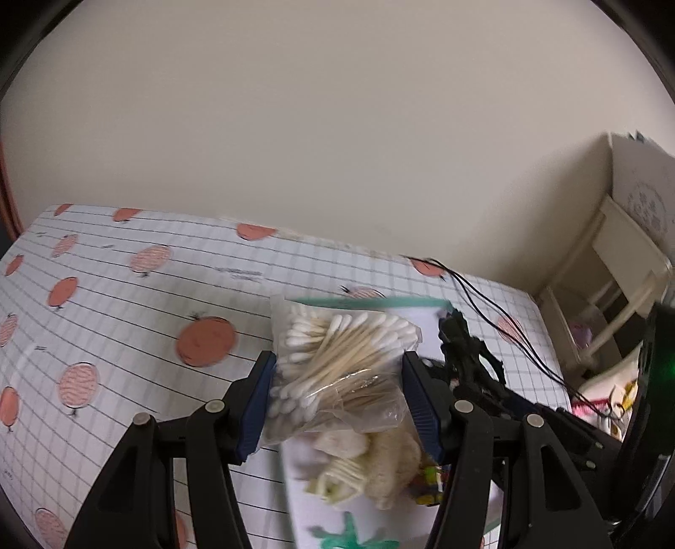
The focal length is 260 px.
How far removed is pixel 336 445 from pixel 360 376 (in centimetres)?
9.0

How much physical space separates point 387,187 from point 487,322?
27.1cm

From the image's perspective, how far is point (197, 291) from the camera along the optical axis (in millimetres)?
299

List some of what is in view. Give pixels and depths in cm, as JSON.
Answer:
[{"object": "teal-rimmed white tray", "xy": [370, 300], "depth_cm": 30.8}]

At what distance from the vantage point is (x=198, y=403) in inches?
8.29

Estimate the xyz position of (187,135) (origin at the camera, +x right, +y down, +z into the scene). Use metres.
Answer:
(-0.263, -0.274, 0.341)

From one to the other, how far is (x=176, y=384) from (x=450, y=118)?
49.4 cm

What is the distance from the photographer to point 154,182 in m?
0.395

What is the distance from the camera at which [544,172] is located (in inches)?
12.47

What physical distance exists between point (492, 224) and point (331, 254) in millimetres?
308

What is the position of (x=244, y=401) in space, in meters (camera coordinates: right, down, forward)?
(-0.031, 0.037, 0.078)

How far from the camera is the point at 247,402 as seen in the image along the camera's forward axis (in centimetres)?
7.8

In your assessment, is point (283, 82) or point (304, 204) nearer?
point (283, 82)

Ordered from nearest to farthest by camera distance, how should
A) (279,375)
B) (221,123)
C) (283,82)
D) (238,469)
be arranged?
1. (279,375)
2. (238,469)
3. (283,82)
4. (221,123)

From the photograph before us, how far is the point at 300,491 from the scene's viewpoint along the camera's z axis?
0.575ft

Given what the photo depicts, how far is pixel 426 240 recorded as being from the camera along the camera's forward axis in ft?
1.500

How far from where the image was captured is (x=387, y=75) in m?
0.268

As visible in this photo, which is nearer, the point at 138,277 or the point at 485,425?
the point at 485,425
